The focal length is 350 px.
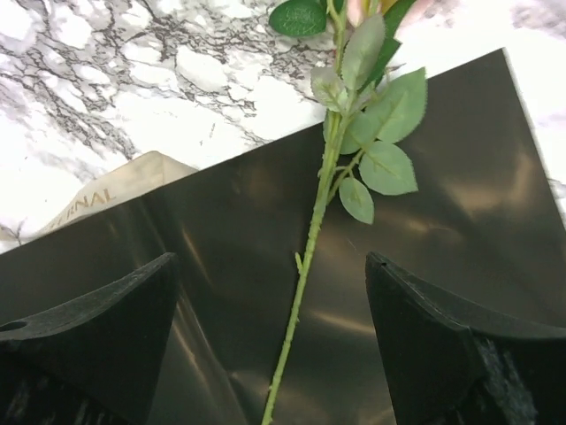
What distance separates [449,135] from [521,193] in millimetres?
68

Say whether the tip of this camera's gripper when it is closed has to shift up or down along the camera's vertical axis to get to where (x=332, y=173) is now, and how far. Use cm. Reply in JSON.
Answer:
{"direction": "up", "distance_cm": 4.6}

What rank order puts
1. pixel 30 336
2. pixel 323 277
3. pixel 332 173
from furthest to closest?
pixel 323 277 → pixel 332 173 → pixel 30 336

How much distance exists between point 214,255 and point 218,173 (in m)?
0.057

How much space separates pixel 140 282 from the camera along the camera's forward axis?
0.358 feet

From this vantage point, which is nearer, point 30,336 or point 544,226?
point 30,336

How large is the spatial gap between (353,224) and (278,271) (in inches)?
2.47

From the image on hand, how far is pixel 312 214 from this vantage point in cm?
23.7

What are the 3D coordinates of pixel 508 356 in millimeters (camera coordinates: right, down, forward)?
(34, 22, 53)

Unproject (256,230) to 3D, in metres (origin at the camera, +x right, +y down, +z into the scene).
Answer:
(-0.020, 0.011, 0.245)

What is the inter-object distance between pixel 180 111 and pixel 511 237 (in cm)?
25.3

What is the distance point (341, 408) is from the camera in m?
0.258

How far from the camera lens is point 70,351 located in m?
0.074

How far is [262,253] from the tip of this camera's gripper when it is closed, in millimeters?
98

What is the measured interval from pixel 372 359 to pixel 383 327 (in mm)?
153

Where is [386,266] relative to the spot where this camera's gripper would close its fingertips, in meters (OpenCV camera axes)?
(0.041, -0.002, -0.027)

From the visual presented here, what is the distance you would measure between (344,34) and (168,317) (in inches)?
7.85

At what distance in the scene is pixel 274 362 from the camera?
0.832ft

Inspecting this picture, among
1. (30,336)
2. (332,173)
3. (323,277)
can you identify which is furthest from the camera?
(323,277)

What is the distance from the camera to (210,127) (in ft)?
0.797

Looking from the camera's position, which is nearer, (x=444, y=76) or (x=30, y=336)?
(x=30, y=336)

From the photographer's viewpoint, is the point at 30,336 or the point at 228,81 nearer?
the point at 30,336

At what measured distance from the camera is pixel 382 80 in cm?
23.1

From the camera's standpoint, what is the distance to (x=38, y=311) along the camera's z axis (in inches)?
9.81

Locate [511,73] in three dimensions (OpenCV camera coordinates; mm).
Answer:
(159, -99, 241)

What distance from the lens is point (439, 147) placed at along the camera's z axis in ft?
0.797

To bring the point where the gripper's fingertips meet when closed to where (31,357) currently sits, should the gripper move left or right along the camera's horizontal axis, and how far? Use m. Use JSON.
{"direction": "left", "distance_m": 0.040}
